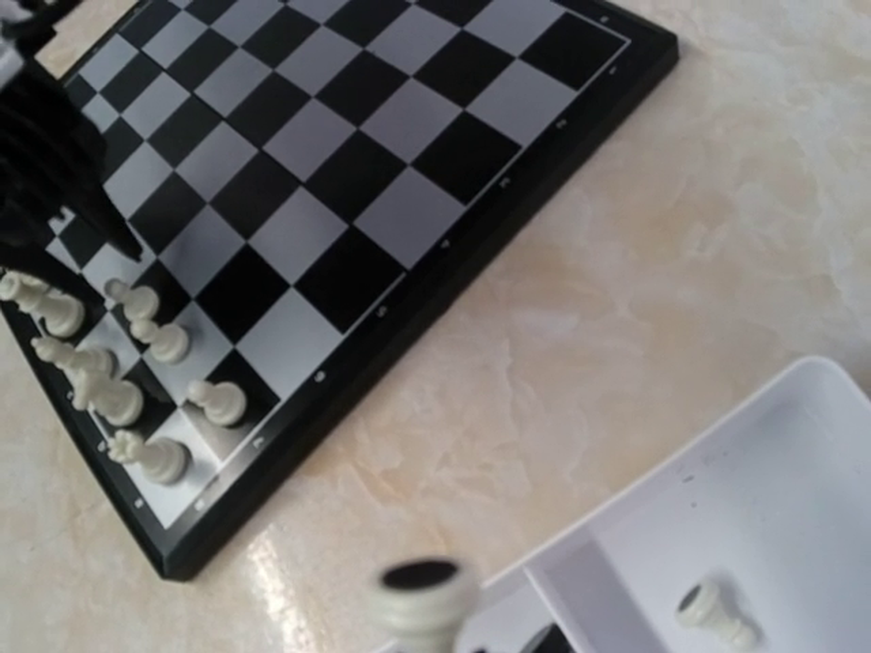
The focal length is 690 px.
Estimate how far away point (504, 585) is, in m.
0.194
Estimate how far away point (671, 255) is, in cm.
23.8
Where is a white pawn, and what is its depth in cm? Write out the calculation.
Pixel: (222, 402)
Edge pixels: (215, 423), (217, 383)
Apparent span = sqrt((217 - 215)^2 + (423 - 383)^2) = 40 px
Physical span ≈ 1.4 cm
Depth = focal length * physical span / apparent span = 690 * 1.4 / 40 = 24.1 cm
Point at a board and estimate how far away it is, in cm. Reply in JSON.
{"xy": [321, 162], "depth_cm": 27.7}
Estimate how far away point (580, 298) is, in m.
0.242
